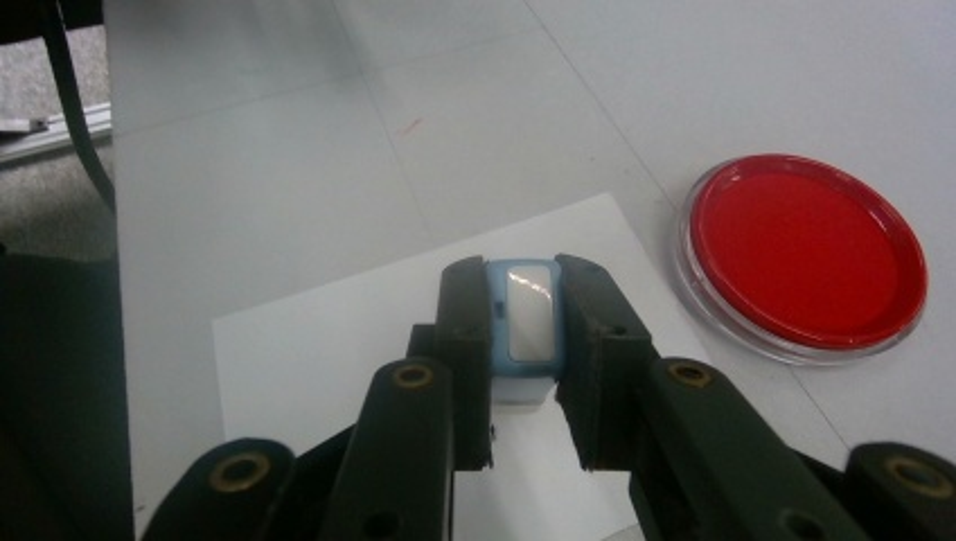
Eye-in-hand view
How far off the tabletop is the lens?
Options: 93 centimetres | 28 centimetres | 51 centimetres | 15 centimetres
15 centimetres
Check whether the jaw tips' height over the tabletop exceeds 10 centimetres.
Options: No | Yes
No
